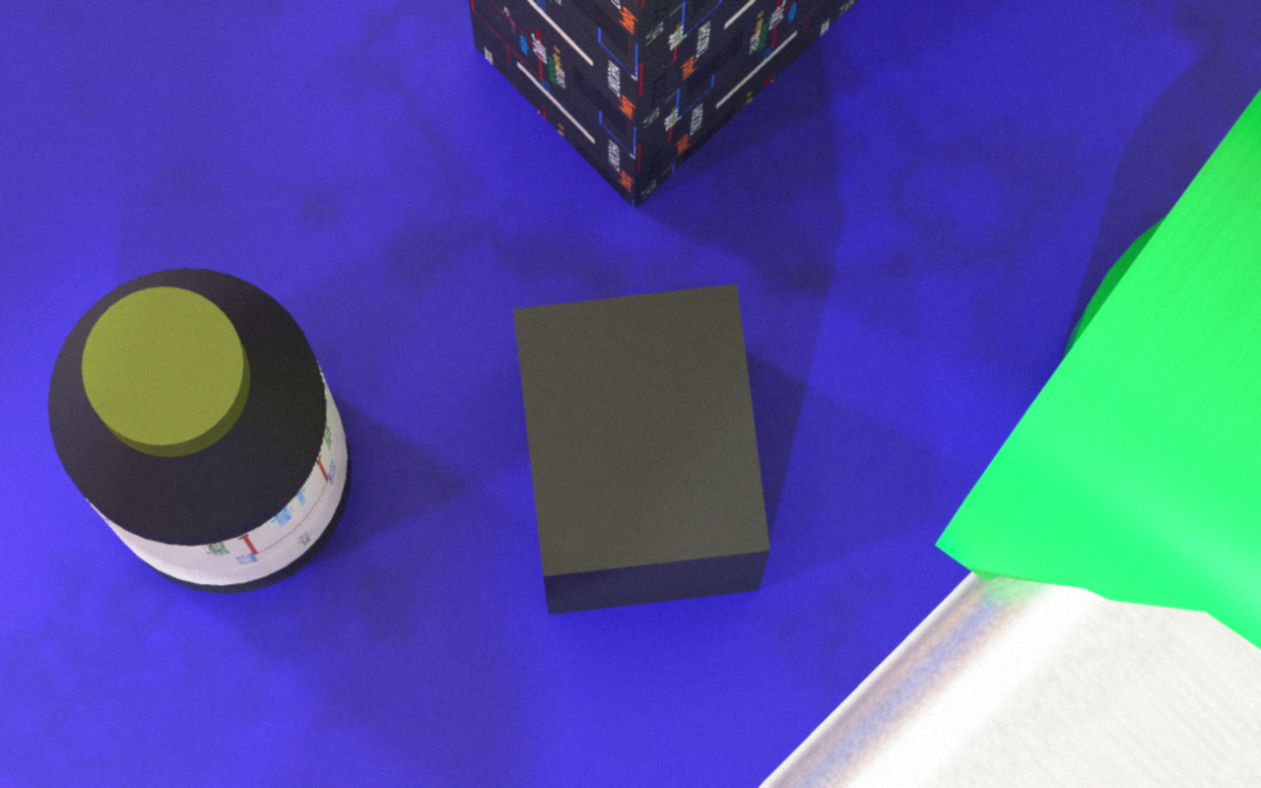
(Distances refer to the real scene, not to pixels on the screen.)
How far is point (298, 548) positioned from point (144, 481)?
75 mm

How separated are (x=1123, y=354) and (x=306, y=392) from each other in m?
0.303

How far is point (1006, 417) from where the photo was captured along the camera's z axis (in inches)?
31.78

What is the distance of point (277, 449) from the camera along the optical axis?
713mm

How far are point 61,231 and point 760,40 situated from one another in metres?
0.162

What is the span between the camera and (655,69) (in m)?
0.716

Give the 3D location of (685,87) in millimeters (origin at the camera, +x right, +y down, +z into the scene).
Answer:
(11, -62, 752)

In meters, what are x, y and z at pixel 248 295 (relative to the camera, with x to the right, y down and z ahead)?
(-0.075, -0.019, 0.722)

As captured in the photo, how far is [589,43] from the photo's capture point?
2.365ft

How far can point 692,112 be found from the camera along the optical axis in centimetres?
77.9

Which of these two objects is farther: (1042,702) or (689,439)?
(689,439)

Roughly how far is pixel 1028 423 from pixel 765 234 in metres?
0.370

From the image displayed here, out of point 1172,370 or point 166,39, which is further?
point 166,39

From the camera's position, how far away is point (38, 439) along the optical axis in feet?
2.642

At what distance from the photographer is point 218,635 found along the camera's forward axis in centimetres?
79.8

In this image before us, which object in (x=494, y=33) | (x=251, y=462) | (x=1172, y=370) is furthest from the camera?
(x=494, y=33)

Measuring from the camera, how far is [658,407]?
0.746m
